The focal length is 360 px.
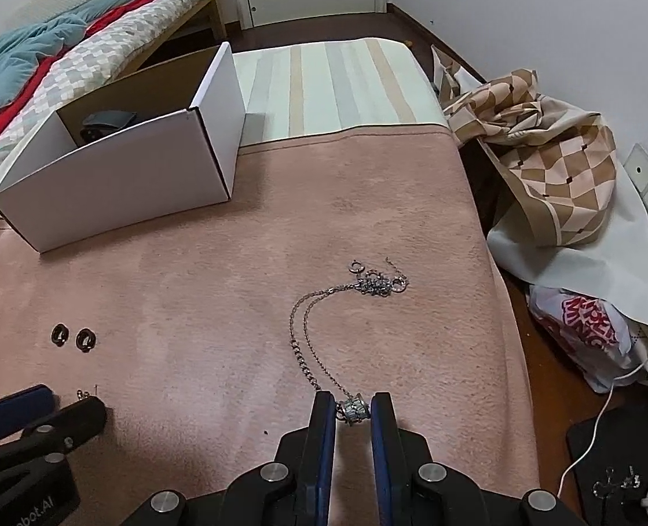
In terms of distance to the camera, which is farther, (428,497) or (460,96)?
(460,96)

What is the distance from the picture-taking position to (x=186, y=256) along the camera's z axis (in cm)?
19.9

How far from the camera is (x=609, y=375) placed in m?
0.443

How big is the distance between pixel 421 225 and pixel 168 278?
0.146 meters

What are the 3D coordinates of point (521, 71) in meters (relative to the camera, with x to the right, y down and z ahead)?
(0.392, -0.417, 0.582)

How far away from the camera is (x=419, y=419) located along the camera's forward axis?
5.21 inches

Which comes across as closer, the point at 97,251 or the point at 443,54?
the point at 97,251

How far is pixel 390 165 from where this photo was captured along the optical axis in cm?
22.8

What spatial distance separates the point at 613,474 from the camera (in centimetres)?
38.3

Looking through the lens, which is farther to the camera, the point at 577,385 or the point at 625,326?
the point at 577,385

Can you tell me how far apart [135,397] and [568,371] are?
683mm

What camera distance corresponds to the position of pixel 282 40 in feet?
5.499

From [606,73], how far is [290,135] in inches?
28.85

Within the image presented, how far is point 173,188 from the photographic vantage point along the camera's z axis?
206 mm

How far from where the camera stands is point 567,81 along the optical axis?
25.34 inches

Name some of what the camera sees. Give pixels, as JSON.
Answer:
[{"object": "necklace", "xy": [374, 285]}]

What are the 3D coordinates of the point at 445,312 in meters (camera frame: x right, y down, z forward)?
(0.057, 0.023, 0.161)

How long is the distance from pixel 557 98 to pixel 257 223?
905mm
